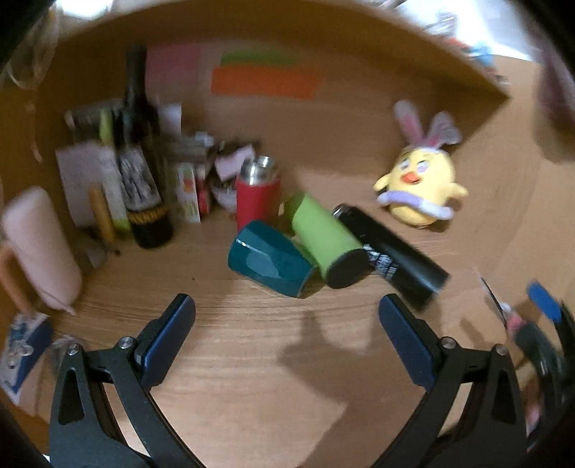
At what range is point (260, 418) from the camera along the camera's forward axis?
0.454ft

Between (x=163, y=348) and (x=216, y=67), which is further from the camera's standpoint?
(x=216, y=67)

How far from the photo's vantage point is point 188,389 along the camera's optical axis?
149mm

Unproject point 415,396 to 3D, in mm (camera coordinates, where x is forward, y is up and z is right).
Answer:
(152, -168, 132)

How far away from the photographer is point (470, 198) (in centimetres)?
34.2

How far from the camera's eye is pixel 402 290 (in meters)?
0.253

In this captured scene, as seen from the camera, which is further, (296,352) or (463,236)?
(463,236)

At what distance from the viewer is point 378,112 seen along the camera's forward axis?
0.402 m

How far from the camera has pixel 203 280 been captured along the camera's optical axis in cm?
26.4

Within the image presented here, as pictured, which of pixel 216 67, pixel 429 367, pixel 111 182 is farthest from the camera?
pixel 216 67

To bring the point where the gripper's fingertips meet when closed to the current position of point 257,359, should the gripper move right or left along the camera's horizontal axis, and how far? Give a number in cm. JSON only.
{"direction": "left", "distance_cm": 2.9}

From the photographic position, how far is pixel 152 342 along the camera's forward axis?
65 millimetres

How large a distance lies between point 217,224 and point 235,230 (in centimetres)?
3.8

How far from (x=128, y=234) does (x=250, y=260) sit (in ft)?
0.779

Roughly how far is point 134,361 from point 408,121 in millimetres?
547

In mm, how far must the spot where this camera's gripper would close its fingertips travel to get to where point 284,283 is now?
108

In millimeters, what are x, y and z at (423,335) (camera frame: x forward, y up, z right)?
(68, -40, 54)

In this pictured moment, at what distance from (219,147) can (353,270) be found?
0.973 feet

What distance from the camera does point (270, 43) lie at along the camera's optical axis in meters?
0.296

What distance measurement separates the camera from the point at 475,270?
12.71 inches

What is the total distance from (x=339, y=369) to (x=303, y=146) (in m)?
0.402

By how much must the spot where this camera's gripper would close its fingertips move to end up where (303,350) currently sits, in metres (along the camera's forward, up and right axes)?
(0.072, -0.085, 0.017)

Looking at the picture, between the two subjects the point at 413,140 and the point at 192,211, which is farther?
the point at 413,140

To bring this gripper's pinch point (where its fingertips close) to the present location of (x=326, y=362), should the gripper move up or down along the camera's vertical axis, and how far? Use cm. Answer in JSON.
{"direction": "down", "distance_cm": 9.5}

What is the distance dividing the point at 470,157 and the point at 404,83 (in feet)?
0.712

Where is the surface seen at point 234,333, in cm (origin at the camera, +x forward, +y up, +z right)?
(21.1, -10.5, -5.6)

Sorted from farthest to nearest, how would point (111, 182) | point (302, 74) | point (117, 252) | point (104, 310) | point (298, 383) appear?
point (302, 74) > point (117, 252) > point (111, 182) > point (104, 310) > point (298, 383)
